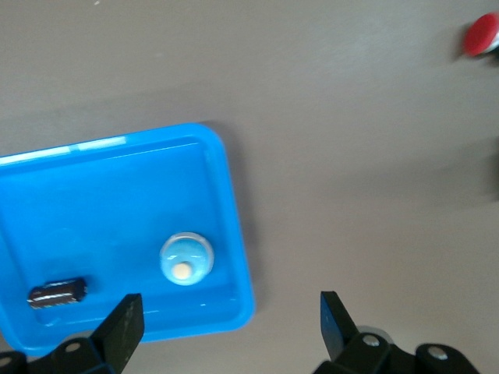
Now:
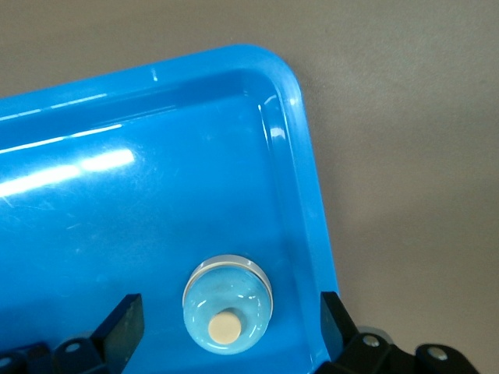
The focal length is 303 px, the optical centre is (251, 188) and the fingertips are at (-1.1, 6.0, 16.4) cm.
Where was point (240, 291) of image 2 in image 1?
[190, 253]
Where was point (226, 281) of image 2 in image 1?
[183, 247]
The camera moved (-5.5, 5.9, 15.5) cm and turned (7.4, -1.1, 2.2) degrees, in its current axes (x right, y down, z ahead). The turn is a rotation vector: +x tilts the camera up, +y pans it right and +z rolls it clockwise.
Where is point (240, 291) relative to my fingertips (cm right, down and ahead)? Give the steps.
In image 1: (190, 253)
Lens distortion: small
With the camera's turn undone = (190, 253) rotated by (-7.4, 1.1, -2.2) degrees = (197, 297)
Shift in x = 197 - 240 = -43 px
Pixels from centre = 197 - 251 = -54 px
Depth = (focal length × move right - pixels from centre × move ahead) / shift = (303 × (-5.5) - (-54) × 15.5) / (-43) = (-1666.5 - (-837)) / (-43) = -829.5 / (-43) = 19.3 cm
Right of the camera = (x - centre x) × depth / focal length = (240 - 251) × 19.3 / 303 = -0.7 cm
Down from the camera = (y - centre y) × depth / focal length = (291 - 188) × 19.3 / 303 = 6.6 cm
Offset = (right, down, depth) - fingertips = (-0.7, 6.6, 19.3) - (-1.1, 6.0, 16.4) = (0.4, 0.6, 2.9) cm
Between the fingers? no
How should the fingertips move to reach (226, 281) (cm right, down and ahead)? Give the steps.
In image 1: (183, 247)
Lens distortion: small
With the camera's turn undone = (183, 247) rotated by (-7.4, 1.1, -2.2) degrees = (190, 291)
Shift in x = 190 - 226 = -36 px
Pixels from centre = 190 - 251 = -61 px
Depth = (focal length × move right - pixels from centre × move ahead) / shift = (303 × (-5.5) - (-61) × 15.5) / (-36) = (-1666.5 - (-945.5)) / (-36) = -721 / (-36) = 20.0 cm
Right of the camera = (x - centre x) × depth / focal length = (226 - 251) × 20.0 / 303 = -1.7 cm
Down from the camera = (y - centre y) × depth / focal length = (281 - 188) × 20.0 / 303 = 6.1 cm
Offset = (right, down, depth) - fingertips = (-1.7, 6.1, 20.0) - (-1.1, 6.0, 16.4) = (-0.6, 0.1, 3.6) cm
Between the fingers? no
